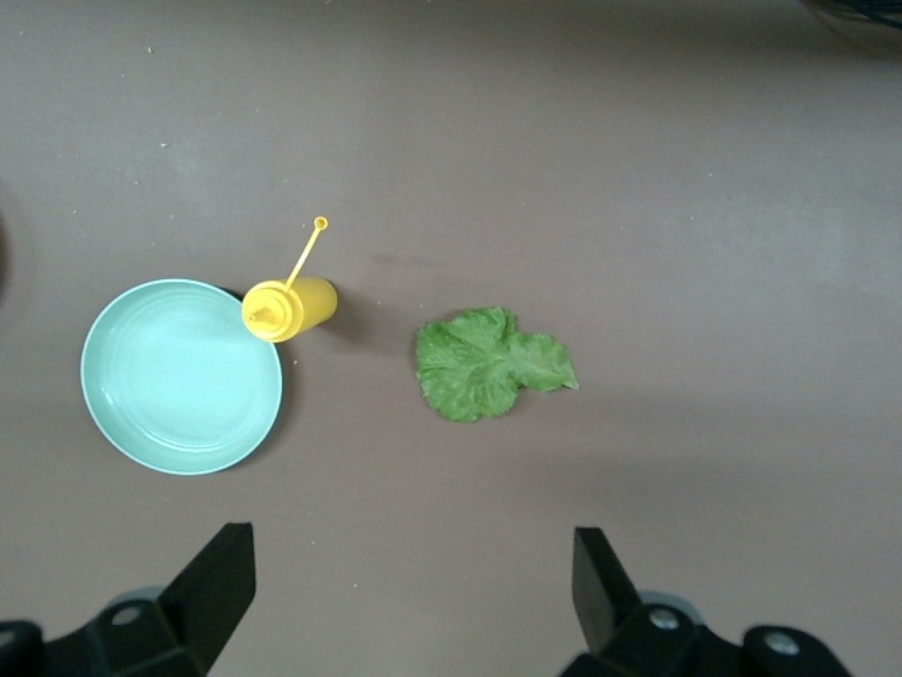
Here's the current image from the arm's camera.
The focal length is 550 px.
**Question for the scene: gripper goes 35 in ahead in its facing direction — is the green lettuce leaf still beyond it?
a: Yes b: No**
b

**Estimate the sideways and vertical offset of the yellow squeeze bottle from the gripper's line of sight.
a: left 4.6 in / down 2.2 in b: left 4.6 in / up 2.2 in c: right 4.6 in / up 2.2 in d: right 4.6 in / down 2.2 in**
b

**How far must the jaws travel forward to reach the level of the yellow squeeze bottle?
a: 16.5 in b: 9.7 in**
b

**Operator check: the green lettuce leaf left or right of TCP?
a: right b: left**
a

